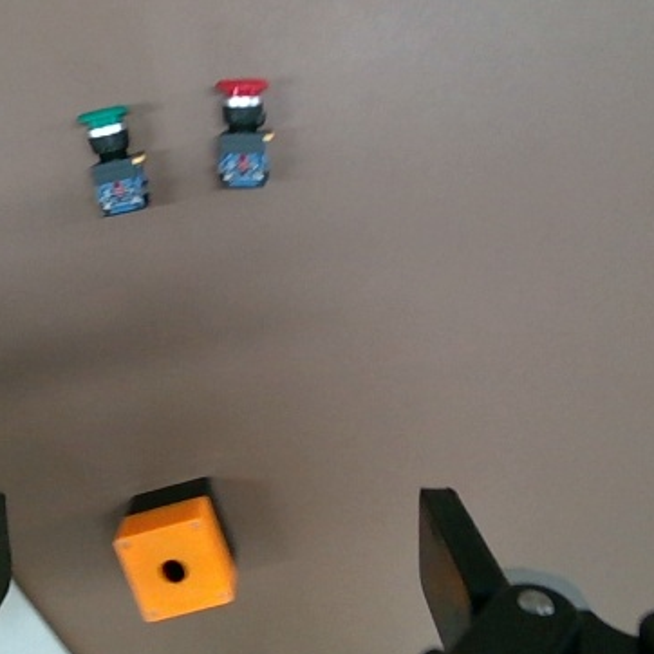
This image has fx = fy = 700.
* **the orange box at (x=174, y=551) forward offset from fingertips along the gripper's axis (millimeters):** 361
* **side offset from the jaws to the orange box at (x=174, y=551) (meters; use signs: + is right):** -0.05
